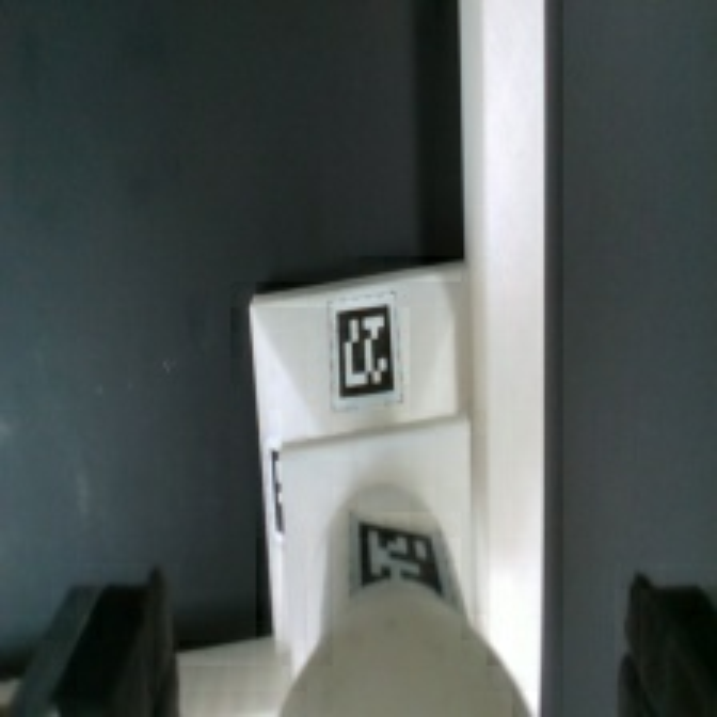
Going by depth from the camera, is the bulb at x=392, y=609 the nearer one relative to the spot at pixel x=670, y=580? (yes/no) yes
How far away from the viewer does the spot at pixel x=187, y=545 sit? I need it in cm. 21.4 cm
Is the spot at pixel x=136, y=238 located more distant from the camera compared to the spot at pixel x=561, y=568? (yes/no) no
